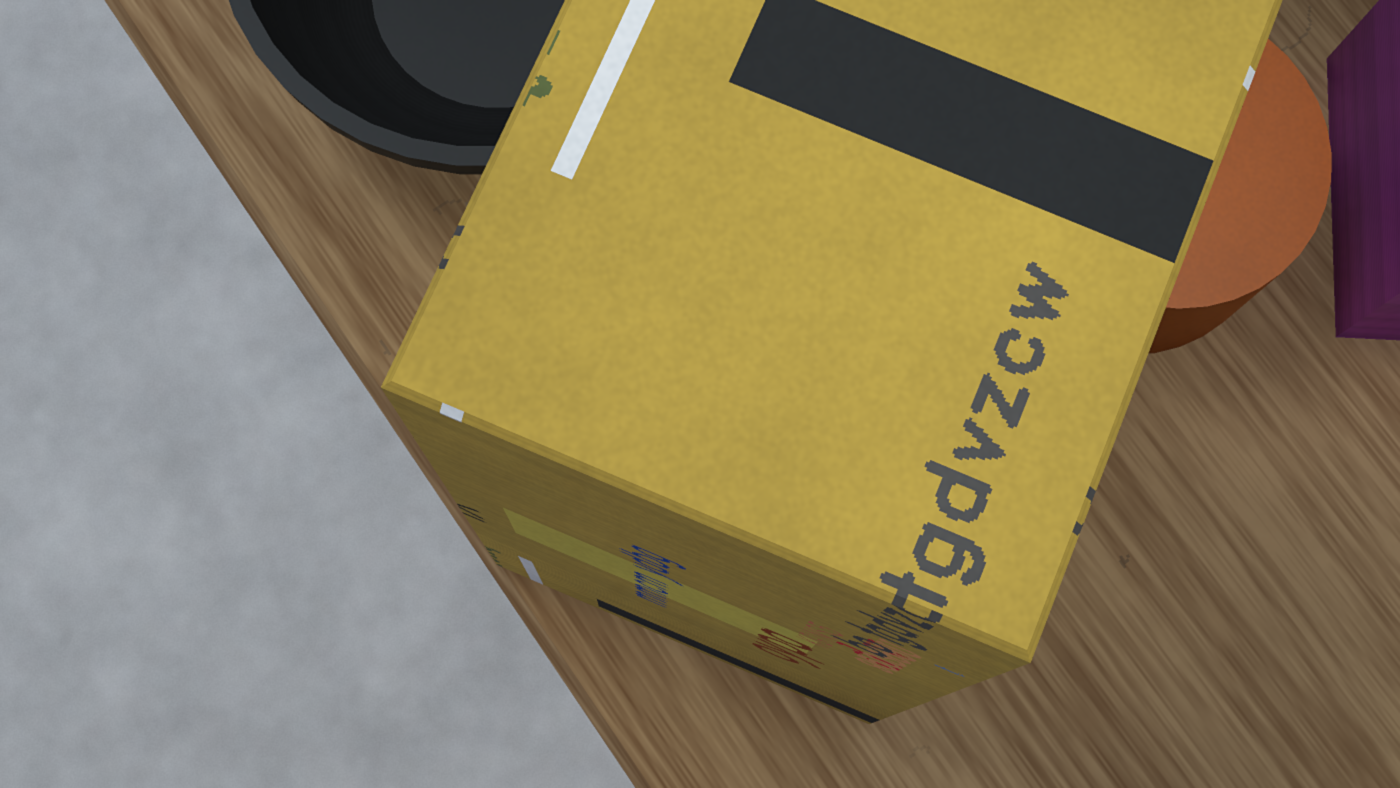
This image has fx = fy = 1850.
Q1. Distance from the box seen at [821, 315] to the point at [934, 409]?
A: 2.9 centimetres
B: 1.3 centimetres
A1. B: 1.3 centimetres

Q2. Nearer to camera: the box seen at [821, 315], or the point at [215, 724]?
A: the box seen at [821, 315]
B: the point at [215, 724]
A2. A: the box seen at [821, 315]

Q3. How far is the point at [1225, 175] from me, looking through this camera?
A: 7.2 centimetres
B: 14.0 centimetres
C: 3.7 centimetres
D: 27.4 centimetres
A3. D: 27.4 centimetres

